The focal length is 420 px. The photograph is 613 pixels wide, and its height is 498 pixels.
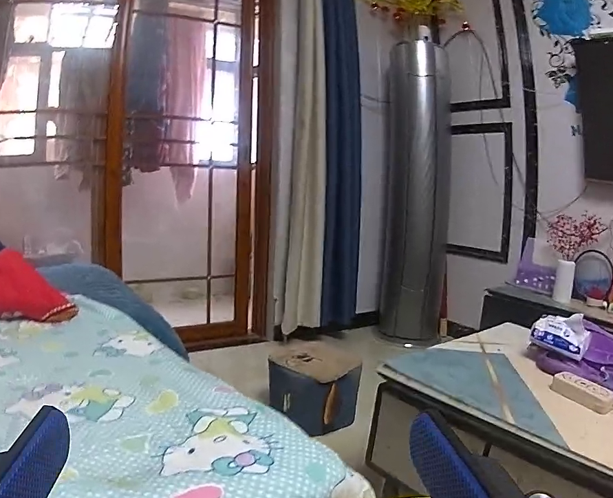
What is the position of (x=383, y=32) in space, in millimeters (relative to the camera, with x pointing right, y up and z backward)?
(564, 1464, -2570)

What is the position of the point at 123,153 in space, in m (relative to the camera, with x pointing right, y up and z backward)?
(-0.871, 0.484, -1.887)

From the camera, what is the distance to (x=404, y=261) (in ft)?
7.927

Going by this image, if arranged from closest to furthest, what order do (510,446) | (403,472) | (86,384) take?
(86,384) → (510,446) → (403,472)

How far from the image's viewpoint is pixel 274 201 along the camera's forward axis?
7.546 feet

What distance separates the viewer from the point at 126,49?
1.811 meters

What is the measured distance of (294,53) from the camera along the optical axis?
221.2 cm

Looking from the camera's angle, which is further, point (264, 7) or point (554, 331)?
point (264, 7)

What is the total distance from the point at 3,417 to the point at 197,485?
21.6 cm

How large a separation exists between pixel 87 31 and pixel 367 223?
75.73 inches

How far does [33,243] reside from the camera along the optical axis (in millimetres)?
1690

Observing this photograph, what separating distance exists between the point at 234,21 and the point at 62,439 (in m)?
2.551

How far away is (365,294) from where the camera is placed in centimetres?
261.6

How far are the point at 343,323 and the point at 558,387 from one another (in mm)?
1675

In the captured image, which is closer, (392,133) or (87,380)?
(87,380)

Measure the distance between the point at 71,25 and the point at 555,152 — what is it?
8.480ft

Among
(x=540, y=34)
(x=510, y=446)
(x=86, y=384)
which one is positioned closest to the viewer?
(x=86, y=384)

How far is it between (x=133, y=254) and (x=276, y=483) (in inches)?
76.62

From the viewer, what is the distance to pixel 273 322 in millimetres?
2346

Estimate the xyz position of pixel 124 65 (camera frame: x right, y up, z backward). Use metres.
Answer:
(-0.858, 0.941, -1.825)

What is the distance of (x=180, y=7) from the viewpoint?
200.5 cm

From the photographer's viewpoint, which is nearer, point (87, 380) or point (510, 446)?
point (87, 380)

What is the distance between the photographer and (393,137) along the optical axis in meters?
2.481
